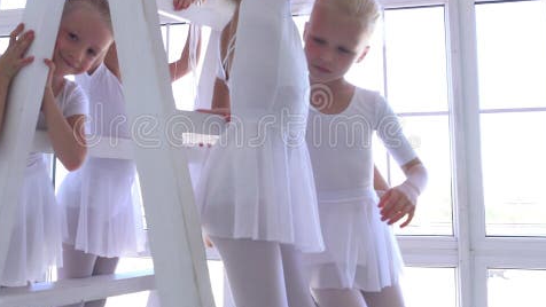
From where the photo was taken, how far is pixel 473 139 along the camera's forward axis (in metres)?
1.87

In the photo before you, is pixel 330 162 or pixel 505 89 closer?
pixel 330 162

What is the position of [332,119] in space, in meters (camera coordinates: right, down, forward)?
(0.13, -0.08, 1.32)

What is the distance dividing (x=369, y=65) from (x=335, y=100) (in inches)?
27.2

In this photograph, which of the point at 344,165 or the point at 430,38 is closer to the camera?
the point at 344,165

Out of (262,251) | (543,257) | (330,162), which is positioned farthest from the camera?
(543,257)

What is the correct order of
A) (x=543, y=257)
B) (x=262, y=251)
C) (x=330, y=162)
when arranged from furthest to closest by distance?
(x=543, y=257), (x=330, y=162), (x=262, y=251)

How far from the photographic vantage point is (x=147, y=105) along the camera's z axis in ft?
2.94

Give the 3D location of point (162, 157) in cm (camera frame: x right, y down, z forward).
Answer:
(-17, 1, 88)

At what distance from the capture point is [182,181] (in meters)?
0.89

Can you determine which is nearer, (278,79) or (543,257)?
(278,79)

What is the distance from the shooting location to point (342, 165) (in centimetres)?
128

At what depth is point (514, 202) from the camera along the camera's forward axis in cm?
190

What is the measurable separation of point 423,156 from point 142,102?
126 cm

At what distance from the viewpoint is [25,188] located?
1.14m

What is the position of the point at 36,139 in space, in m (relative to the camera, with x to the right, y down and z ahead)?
(-0.39, -0.02, 0.96)

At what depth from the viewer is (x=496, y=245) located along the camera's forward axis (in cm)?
185

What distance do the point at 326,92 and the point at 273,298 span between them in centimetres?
56

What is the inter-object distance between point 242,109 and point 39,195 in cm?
46

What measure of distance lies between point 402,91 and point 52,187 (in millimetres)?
1204

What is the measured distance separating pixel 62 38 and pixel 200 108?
0.35 metres

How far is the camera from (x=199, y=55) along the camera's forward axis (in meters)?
1.47

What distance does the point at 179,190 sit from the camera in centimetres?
88
